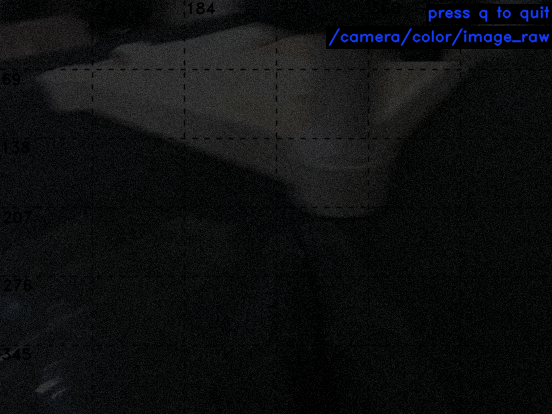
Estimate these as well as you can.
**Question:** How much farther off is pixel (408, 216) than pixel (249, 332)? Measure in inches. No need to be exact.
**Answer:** 5

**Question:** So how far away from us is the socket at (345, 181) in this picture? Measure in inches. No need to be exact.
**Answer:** 7

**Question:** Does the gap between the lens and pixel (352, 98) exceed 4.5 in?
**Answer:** yes

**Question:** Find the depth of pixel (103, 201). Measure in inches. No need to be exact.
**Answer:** 9

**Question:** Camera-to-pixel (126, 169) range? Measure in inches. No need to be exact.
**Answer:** 10

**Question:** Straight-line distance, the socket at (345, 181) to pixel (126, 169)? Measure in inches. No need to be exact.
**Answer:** 6

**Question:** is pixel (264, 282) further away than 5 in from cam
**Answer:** no

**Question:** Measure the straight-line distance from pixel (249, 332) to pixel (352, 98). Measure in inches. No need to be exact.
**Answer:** 5

